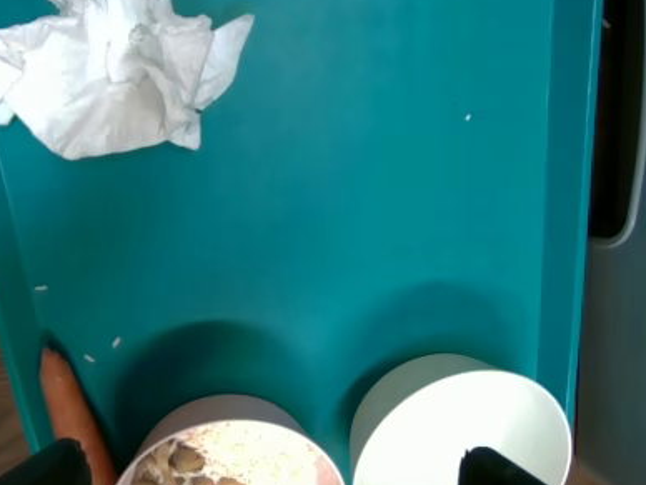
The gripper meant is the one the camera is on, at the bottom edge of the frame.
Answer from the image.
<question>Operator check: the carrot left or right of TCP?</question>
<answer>left</answer>
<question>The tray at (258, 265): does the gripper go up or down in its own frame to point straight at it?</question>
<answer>down</answer>
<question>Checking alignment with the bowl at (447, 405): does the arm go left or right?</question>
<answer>right</answer>
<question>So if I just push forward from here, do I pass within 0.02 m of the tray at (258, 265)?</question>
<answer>No.</answer>
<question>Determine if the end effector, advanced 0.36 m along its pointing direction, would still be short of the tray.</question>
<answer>No.</answer>
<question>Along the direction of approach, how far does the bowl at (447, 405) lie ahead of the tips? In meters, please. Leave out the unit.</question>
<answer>0.163</answer>
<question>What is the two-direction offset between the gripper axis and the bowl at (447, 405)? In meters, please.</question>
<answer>0.093 right and 0.121 down</answer>
